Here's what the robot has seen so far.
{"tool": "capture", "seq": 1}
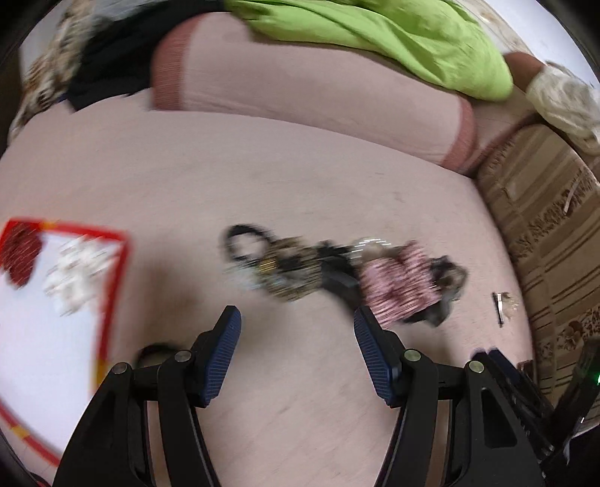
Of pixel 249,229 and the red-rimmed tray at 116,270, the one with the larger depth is pixel 249,229.
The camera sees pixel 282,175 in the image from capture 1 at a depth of 12.0 inches.
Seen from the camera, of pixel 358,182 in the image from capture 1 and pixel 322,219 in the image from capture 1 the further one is pixel 358,182 in the image from capture 1.
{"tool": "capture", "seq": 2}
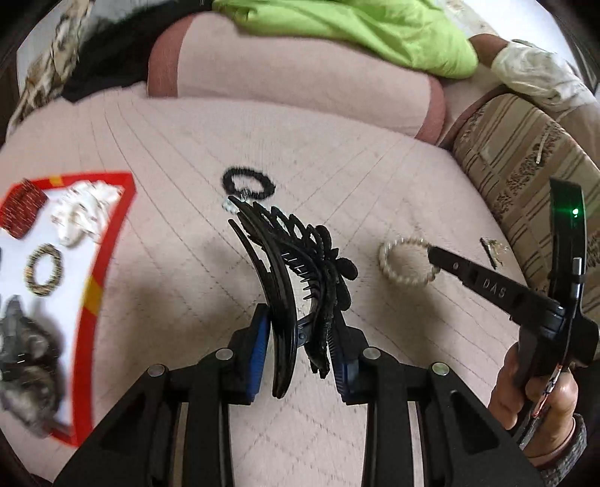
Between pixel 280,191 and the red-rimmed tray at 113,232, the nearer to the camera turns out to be the red-rimmed tray at 113,232.
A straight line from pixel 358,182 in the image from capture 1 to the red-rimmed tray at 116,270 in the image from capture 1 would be 13.3 inches long.
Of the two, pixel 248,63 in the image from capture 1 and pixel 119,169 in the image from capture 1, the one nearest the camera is pixel 119,169 in the image from capture 1.
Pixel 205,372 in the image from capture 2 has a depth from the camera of 2.6 inches.
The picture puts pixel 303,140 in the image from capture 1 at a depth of 14.3 inches.
